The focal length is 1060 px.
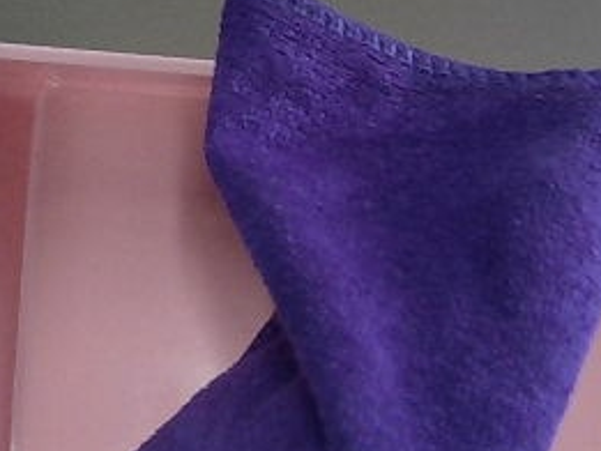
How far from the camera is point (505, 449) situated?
20.6cm

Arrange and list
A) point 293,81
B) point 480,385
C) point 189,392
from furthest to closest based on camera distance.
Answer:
point 189,392
point 293,81
point 480,385

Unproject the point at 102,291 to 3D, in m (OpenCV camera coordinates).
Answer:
(-0.070, 0.023, 0.380)

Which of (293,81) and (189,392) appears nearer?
(293,81)

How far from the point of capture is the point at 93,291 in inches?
14.96

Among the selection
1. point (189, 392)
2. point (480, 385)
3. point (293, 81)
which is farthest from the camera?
point (189, 392)

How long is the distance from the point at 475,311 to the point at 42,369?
0.212 meters

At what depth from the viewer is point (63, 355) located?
15.06 inches

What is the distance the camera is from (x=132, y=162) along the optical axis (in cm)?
37.4

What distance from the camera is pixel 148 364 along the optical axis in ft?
1.259

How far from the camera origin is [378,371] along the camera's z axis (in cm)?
21.4

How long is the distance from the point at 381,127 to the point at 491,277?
4.6 centimetres

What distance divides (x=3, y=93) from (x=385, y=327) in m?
0.173

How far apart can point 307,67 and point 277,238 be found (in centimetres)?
4.2

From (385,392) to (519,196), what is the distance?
0.048 meters

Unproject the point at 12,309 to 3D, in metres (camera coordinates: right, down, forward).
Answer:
(-0.099, 0.029, 0.373)

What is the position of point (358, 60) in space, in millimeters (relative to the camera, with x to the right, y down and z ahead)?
(13, -38, 245)

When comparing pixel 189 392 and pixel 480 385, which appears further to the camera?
pixel 189 392

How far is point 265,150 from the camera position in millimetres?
242

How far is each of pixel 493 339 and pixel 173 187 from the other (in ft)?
0.613

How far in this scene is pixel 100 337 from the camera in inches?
15.04

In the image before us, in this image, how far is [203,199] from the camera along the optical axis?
37.8 centimetres
